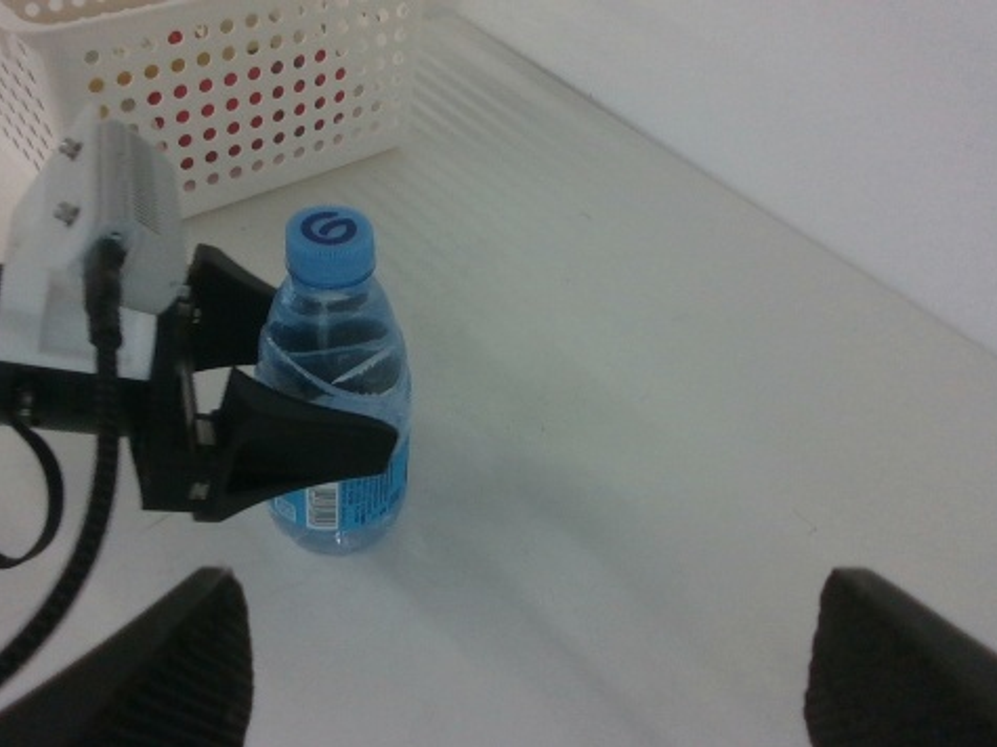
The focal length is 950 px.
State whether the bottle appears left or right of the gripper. left
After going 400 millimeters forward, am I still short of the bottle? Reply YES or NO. NO
